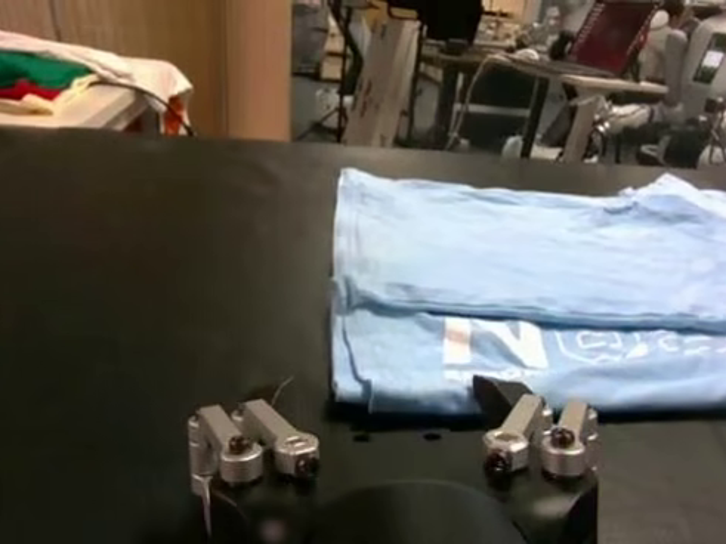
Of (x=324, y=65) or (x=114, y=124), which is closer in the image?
(x=114, y=124)

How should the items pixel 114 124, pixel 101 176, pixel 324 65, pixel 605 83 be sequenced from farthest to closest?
pixel 324 65
pixel 605 83
pixel 114 124
pixel 101 176

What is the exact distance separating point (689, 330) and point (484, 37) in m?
3.336

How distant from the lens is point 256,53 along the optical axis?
1.467 m

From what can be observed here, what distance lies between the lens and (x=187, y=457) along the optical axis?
0.647 ft

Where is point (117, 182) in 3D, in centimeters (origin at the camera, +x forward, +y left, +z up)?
(42.6, 21.5, 7.8)

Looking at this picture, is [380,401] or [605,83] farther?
[605,83]

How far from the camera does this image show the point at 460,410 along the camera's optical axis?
24.8cm

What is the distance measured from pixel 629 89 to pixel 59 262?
171.2cm

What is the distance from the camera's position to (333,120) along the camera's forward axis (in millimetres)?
3681

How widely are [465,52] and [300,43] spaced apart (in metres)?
3.453

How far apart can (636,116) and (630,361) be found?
209.3 centimetres

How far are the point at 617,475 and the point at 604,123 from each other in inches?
81.49

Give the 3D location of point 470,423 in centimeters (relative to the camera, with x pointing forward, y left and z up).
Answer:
(25.0, -5.6, -7.8)

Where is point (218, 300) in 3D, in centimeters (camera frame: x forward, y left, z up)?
(29.2, 8.7, -1.7)

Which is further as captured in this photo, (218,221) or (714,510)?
(218,221)

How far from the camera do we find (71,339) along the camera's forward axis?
9.84 inches

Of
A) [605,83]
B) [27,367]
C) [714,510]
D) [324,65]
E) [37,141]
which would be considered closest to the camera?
[714,510]

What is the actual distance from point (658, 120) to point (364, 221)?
2.096 meters

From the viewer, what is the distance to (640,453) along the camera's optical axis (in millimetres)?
221

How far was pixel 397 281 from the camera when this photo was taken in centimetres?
31.7

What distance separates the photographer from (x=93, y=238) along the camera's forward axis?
33.9 centimetres

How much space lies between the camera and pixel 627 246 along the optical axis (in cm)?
40.8
